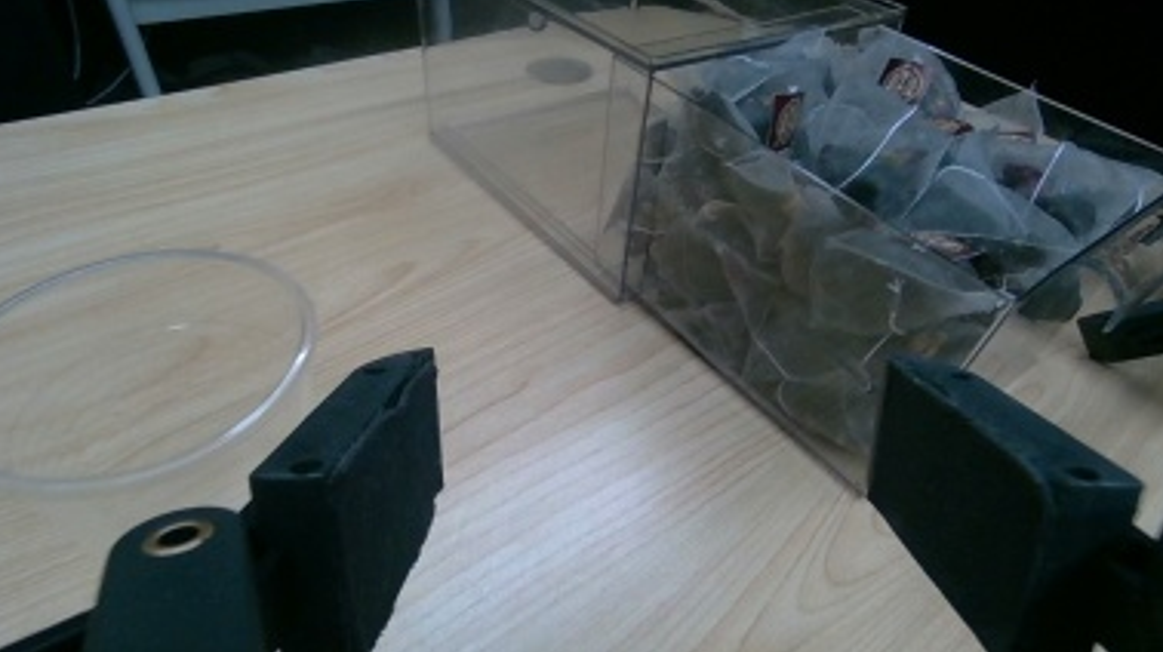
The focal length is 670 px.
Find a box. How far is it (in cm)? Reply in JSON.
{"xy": [795, 179], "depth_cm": 21.2}
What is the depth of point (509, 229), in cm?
34.5
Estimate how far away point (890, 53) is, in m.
0.273
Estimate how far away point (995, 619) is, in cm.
7.4
